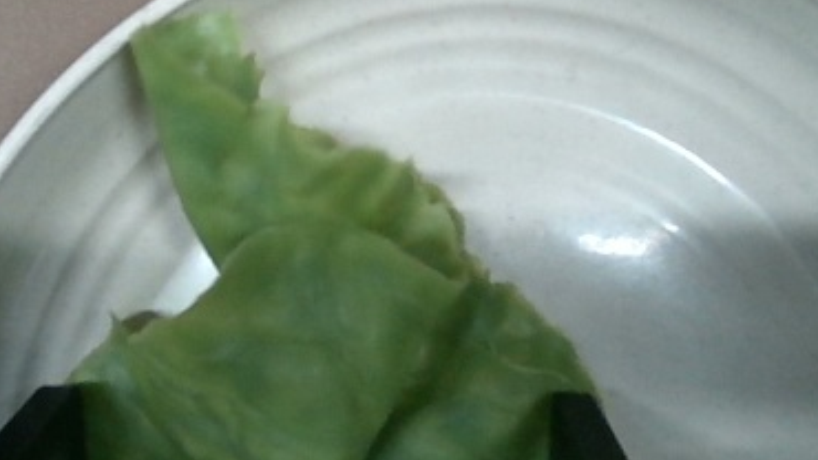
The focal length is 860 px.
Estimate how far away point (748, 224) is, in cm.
16.3
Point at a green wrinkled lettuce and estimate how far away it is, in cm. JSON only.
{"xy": [319, 443], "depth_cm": 12.6}
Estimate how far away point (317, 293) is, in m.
0.128
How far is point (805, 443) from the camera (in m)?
0.162
